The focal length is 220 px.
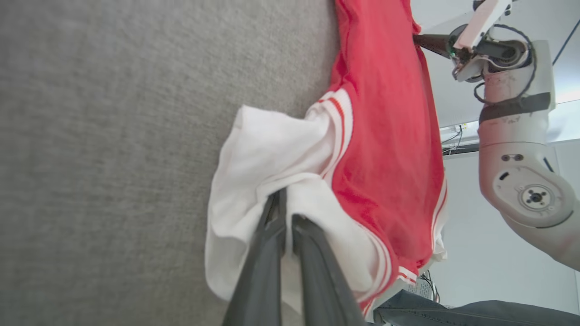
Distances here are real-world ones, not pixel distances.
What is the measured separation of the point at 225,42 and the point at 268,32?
0.026 m

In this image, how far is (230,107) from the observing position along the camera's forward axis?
0.096 metres

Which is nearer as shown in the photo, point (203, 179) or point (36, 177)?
point (36, 177)

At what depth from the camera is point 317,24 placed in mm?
140

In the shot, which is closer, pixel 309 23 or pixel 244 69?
pixel 244 69

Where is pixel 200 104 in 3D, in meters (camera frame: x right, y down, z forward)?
(-0.034, -0.021, 0.087)

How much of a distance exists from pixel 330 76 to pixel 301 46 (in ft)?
0.097

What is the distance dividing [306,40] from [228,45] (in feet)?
0.181

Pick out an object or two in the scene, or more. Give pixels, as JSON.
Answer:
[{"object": "white sleeve", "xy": [272, 149]}]

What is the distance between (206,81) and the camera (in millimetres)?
89

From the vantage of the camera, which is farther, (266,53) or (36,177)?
(266,53)

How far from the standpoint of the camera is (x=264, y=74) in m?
0.108

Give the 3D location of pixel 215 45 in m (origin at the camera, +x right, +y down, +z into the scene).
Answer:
(-0.030, -0.046, 0.092)

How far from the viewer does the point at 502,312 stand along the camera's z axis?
1.823 feet

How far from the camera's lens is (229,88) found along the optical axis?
9.6cm

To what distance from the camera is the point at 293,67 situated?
122mm

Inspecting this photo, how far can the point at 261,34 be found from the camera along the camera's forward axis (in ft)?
0.352

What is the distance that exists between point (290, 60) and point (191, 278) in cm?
11.1
